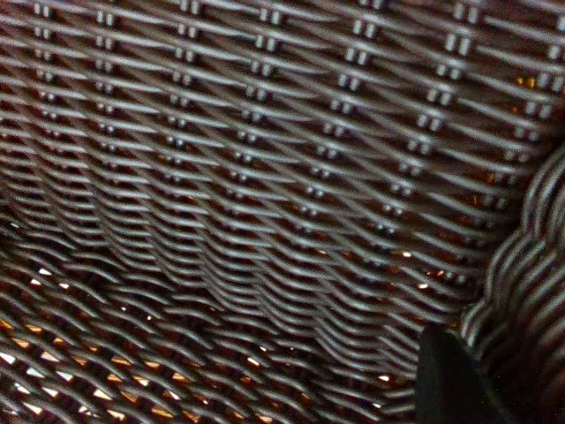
Which is nearest the camera out of the black weave at <265, 177> and pixel <500, 173>?

pixel <500, 173>

Distance of pixel <418, 191> from the lens? (Unit: centimetres)

14.6cm

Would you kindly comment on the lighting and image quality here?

Dim, grainy and slightly blurry.

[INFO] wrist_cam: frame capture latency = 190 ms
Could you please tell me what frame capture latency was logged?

The logged frame capture latency was 190 ms.

I need to know: is pixel <252, 165> nearer the camera than pixel <478, 177> is?

no

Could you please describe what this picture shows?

It is a close-up view of the inside of a dark, woven wicker-style basket, with light showing through gaps in the weave and a dark, tapered tip at the lower right.

Measure the straight-line distance from pixel <335, 127> to the black weave at <265, 177>. (Unit: centimetres)

2.7cm

